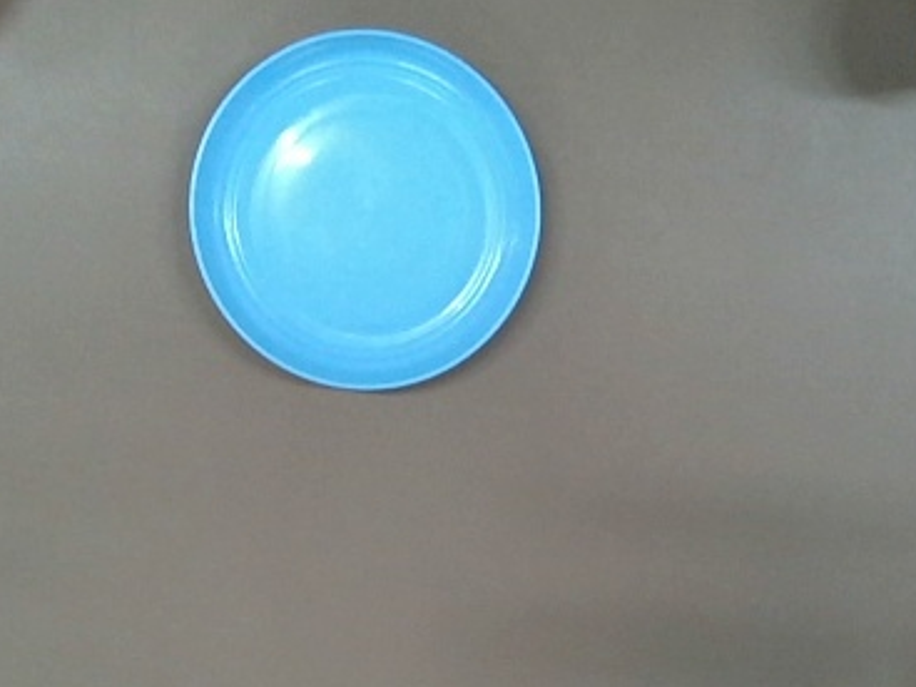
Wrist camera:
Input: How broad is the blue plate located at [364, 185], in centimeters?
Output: About 19.9 cm.
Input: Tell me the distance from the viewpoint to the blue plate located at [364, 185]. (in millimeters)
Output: The depth is 558 mm.
